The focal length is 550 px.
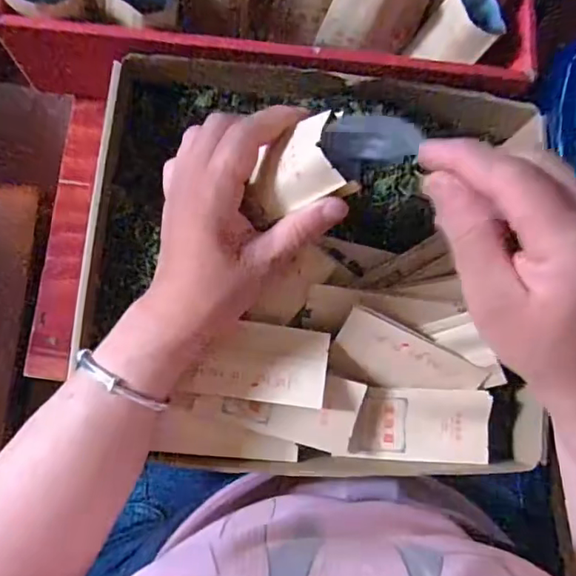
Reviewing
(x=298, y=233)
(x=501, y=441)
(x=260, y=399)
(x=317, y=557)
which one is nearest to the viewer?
(x=317, y=557)

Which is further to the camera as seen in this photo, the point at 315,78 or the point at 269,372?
the point at 315,78

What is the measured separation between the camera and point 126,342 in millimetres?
322

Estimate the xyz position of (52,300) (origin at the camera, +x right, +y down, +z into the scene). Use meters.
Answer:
(-0.191, 0.010, 0.448)

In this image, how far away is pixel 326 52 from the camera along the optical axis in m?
0.427

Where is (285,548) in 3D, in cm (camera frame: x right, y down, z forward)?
(-0.1, 13.6, 28.9)

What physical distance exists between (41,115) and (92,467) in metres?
0.473

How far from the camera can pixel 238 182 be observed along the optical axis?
0.302 meters

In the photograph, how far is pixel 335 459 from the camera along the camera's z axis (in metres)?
0.397

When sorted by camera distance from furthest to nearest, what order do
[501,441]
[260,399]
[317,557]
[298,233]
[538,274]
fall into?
[501,441]
[260,399]
[298,233]
[317,557]
[538,274]

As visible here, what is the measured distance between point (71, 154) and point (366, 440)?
333mm

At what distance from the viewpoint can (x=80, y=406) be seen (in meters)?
0.315

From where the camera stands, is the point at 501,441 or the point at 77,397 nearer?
the point at 77,397

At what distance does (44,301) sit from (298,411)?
0.226m

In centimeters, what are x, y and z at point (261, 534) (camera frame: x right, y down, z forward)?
(-1.4, 13.5, 30.3)

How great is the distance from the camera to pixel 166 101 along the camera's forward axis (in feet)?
1.397

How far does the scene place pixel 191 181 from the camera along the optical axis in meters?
0.309

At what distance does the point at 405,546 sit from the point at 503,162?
196mm

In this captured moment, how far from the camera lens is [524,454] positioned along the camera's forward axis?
0.397 meters

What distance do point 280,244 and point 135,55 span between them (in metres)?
0.198

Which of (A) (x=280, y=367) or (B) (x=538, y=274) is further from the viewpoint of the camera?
(A) (x=280, y=367)

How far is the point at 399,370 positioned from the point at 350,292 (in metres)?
0.064

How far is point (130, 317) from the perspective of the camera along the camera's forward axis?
0.330 meters
